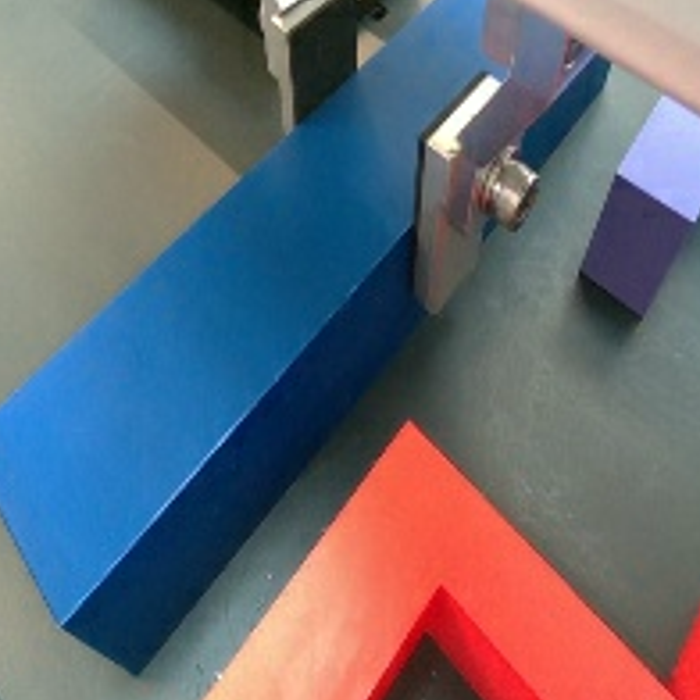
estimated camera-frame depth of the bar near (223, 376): 124 mm
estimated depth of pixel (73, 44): 214 mm
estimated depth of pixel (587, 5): 63 mm
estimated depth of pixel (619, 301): 158 mm
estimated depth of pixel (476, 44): 171 mm
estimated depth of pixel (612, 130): 186 mm
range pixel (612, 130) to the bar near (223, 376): 145 mm
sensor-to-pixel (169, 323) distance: 131 mm
